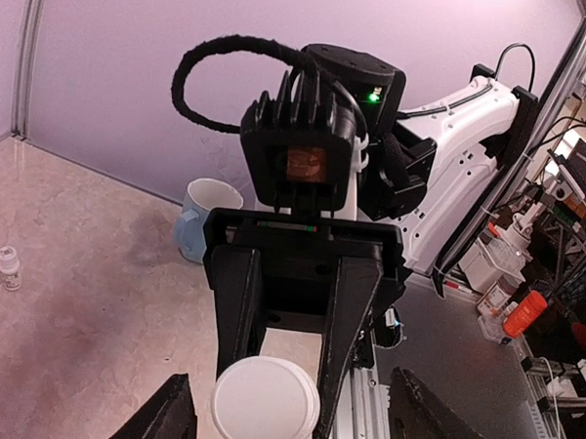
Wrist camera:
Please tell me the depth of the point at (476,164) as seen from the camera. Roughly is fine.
40 cm
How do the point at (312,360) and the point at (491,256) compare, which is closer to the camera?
the point at (312,360)
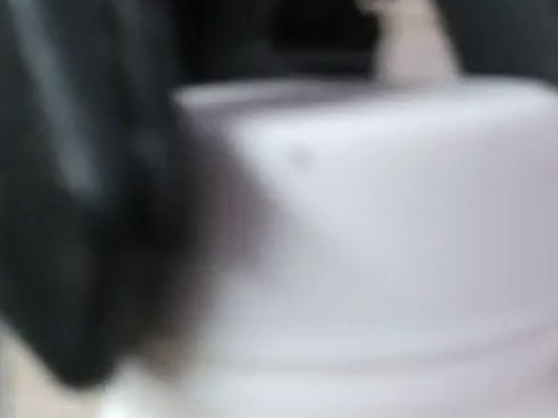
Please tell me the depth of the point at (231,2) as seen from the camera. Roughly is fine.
12 cm
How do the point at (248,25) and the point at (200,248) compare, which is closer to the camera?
the point at (200,248)
